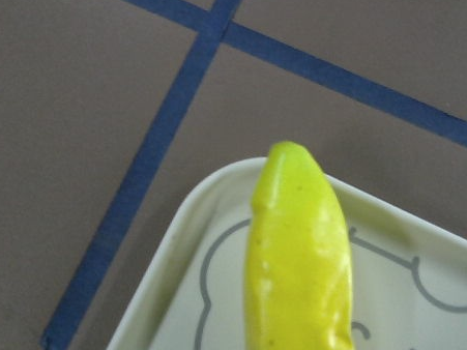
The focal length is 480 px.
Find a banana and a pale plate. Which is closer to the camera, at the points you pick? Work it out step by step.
Banana: pixel (297, 270), depth ≈ 13.5 cm
Pale plate: pixel (457, 322), depth ≈ 17.2 cm
Compare the depths: 13.5 < 17.2
Answer: banana
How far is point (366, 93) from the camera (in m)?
0.188
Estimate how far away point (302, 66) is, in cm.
18.9
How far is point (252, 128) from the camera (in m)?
0.183
